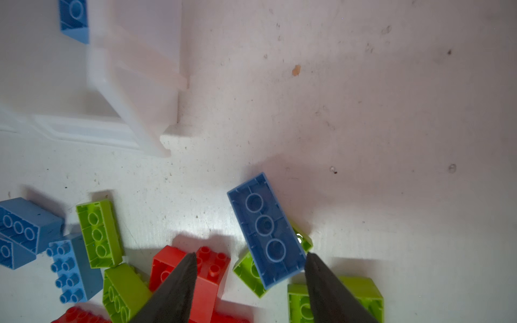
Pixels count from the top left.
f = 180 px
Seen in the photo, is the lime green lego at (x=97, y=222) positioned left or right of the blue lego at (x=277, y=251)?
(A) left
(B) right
(A)

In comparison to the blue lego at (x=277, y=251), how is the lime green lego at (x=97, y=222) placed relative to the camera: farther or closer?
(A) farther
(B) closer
(A)

